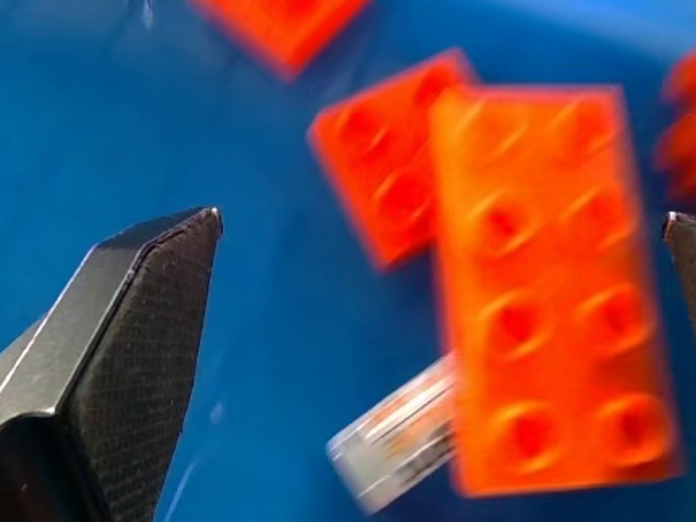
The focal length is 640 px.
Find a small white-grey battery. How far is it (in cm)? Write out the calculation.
Position in the image: (393, 448)
Endpoints: (383, 401), (433, 471)
Span in the image = √((433 − 383)² + (471 − 401)²) = 86 px
Actual span ≈ 1.5 cm
Depth = focal length × actual span ÷ span in the image = 640 × 1.5 ÷ 86 = 11.2 cm
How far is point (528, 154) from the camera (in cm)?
11.2
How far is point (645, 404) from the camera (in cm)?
10.1
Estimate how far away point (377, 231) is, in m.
0.127
